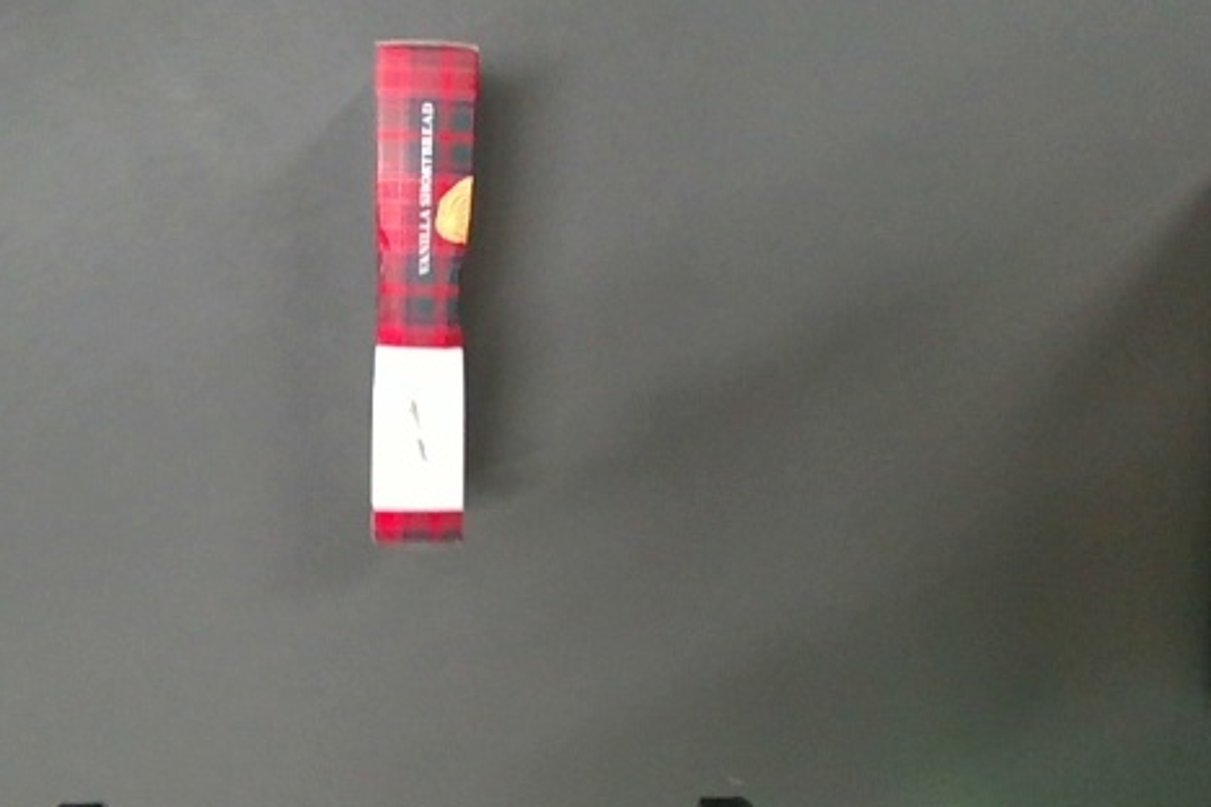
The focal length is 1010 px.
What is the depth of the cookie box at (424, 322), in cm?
42.2
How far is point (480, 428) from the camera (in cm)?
53.9
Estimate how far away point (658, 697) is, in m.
0.60
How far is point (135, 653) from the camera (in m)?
0.57
